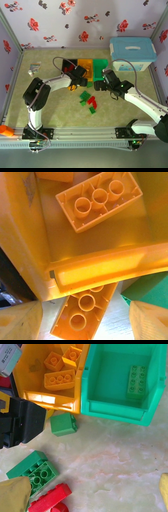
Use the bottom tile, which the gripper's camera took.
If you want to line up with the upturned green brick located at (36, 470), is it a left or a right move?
left
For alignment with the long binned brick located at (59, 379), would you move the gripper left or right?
left
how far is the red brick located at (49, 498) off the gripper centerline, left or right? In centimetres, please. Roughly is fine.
left: 7 cm
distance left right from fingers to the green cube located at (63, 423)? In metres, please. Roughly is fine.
left: 0.05 m
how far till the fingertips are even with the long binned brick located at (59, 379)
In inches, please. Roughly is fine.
approximately 9 in
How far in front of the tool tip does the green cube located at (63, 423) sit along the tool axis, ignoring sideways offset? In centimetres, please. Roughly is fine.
approximately 16 cm
